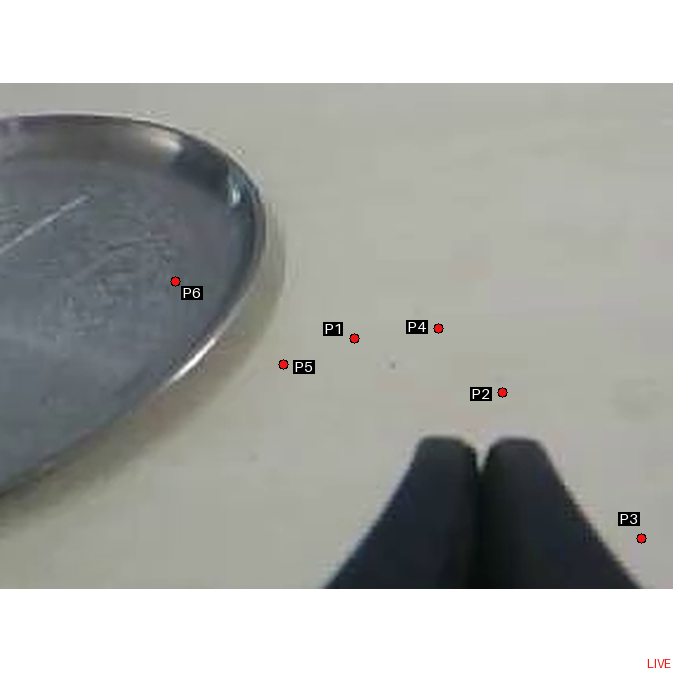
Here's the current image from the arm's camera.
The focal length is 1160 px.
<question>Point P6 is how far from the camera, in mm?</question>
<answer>428</answer>
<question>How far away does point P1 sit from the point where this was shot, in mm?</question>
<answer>393</answer>
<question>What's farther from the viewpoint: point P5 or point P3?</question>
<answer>point P5</answer>
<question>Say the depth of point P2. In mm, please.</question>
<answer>362</answer>
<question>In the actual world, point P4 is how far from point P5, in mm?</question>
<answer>53</answer>
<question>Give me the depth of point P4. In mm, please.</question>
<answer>391</answer>
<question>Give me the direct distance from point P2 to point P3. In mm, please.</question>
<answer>70</answer>
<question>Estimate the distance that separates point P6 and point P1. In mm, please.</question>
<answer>76</answer>
